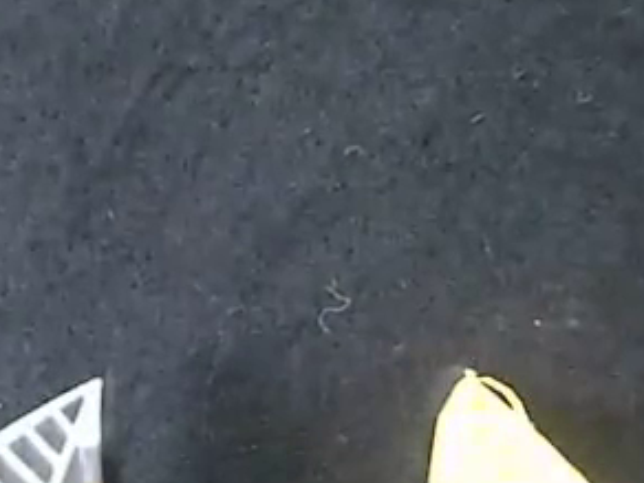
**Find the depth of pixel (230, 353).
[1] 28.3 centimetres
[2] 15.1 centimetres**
[2] 15.1 centimetres

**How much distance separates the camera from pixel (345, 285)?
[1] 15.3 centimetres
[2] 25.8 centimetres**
[1] 15.3 centimetres

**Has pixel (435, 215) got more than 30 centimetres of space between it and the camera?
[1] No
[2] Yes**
[1] No

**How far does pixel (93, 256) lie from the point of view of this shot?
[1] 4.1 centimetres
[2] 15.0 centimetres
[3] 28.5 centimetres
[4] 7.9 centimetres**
[2] 15.0 centimetres

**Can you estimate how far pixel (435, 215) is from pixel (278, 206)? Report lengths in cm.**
2.3 centimetres

